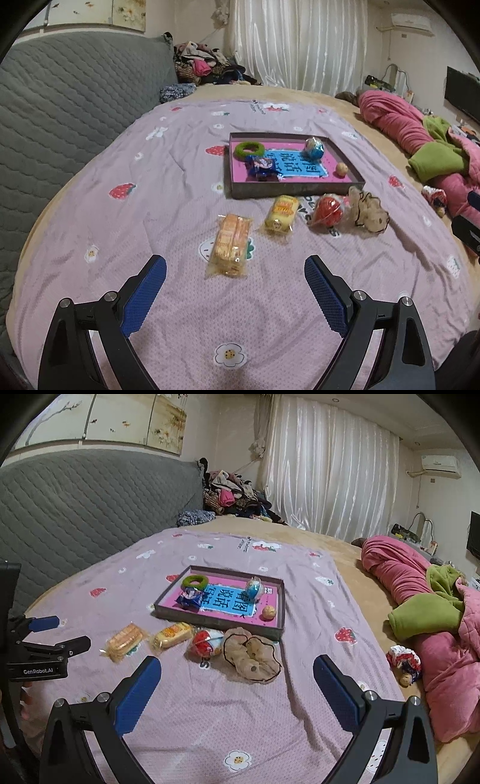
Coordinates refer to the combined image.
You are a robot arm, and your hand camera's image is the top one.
1. Estimate, in the real 3D scene, the distance from the blue ball at (314, 149) to the blue wrapper at (263, 167). Tell me briefly.
Close to 162 millimetres.
2. What's the minimum gripper opening that fits around the orange biscuit packet at (230, 245)? Tell me briefly.
Maybe 45 millimetres.
